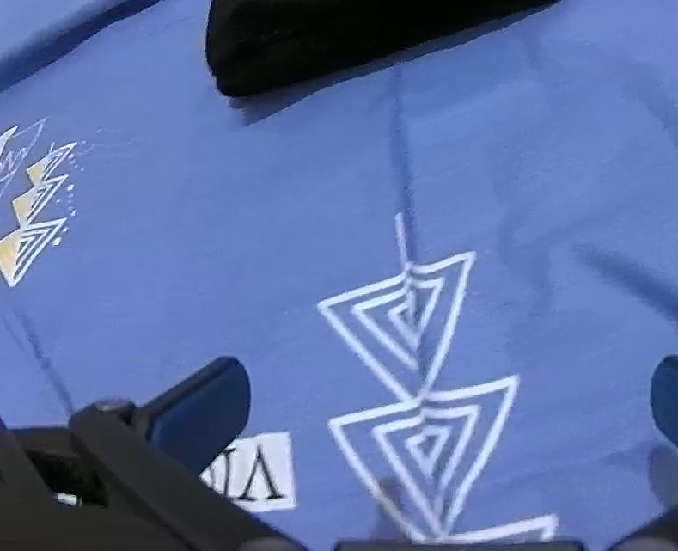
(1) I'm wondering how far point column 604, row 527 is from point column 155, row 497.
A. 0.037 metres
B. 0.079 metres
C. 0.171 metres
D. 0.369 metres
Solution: C.
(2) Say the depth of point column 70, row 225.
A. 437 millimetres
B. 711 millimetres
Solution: A.
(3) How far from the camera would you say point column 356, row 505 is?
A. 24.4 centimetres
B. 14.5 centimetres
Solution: A.
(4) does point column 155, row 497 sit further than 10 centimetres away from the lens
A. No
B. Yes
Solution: A.
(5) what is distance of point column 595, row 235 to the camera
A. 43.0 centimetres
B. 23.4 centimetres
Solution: B.
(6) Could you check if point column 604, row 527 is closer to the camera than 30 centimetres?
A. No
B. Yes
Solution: B.
